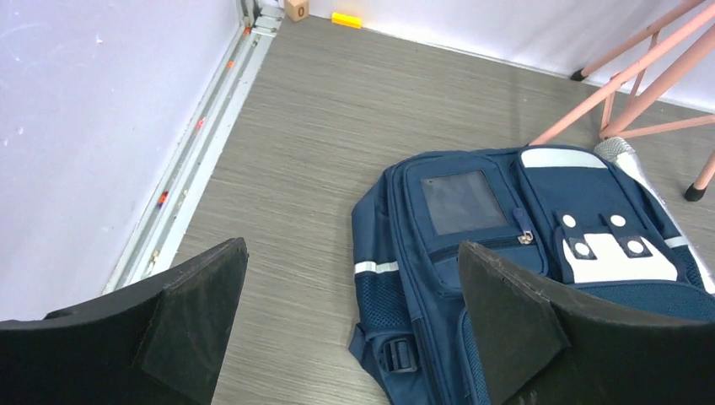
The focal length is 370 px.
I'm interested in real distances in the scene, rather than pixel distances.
The estimated distance from the spot at (153, 120) to the spot at (465, 285) is 44.6 cm.
The estimated distance from the spot at (468, 329) to the spot at (270, 82) is 44.4 cm.
The estimated distance from the spot at (368, 292) to the spot at (529, 200) is 19.6 cm.
Of the pair the spot at (468, 329) and the spot at (270, 82), the one farther out is the spot at (270, 82).
In camera coordinates, the spot at (153, 120) has a depth of 44.7 cm.
Measured from the camera, the spot at (529, 200) is 38.8 cm away.
The spot at (375, 312) has a depth from the camera of 36.6 cm.
The camera's distance to the spot at (368, 292) is greater than its distance to the spot at (465, 285) by 23.5 cm.
